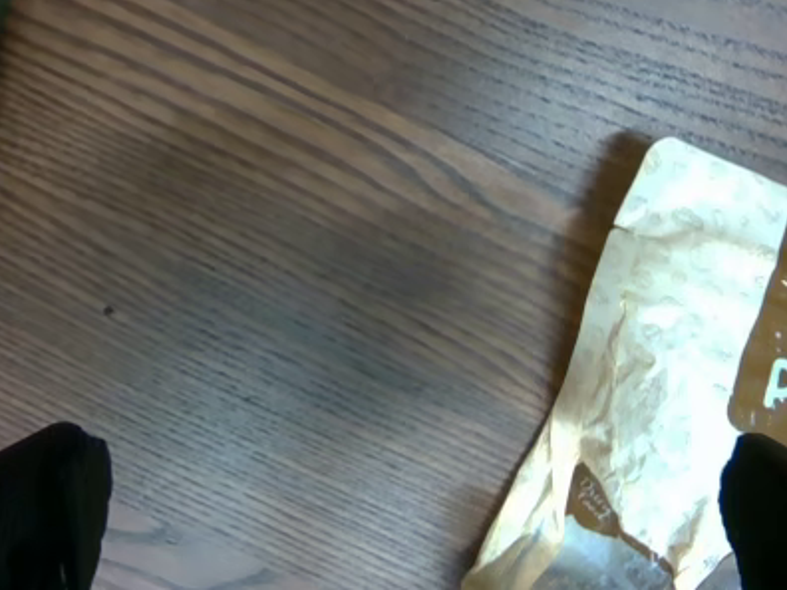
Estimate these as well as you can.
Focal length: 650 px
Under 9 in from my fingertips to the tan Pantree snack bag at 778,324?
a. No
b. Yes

b.

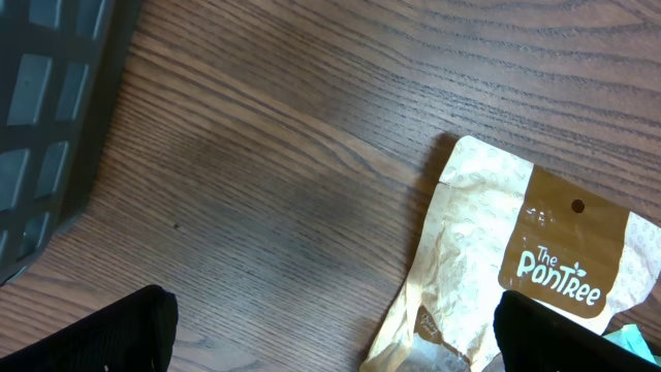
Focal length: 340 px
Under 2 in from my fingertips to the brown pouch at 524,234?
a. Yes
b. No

b.

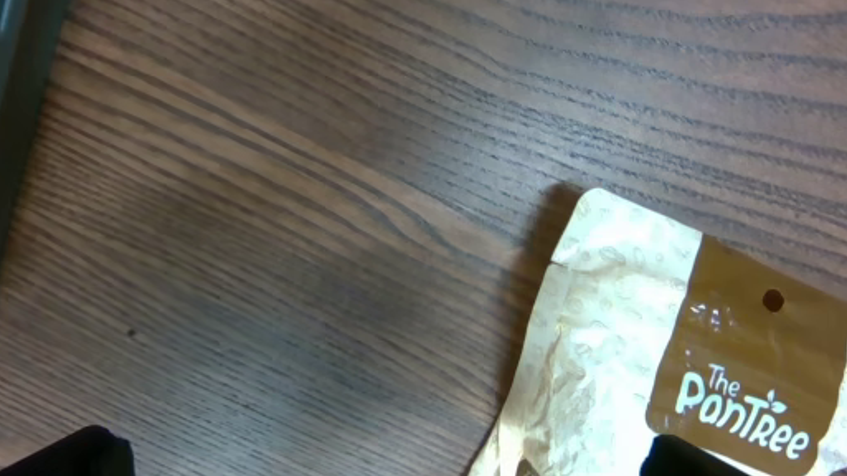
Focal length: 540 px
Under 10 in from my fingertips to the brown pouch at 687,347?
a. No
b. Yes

b.

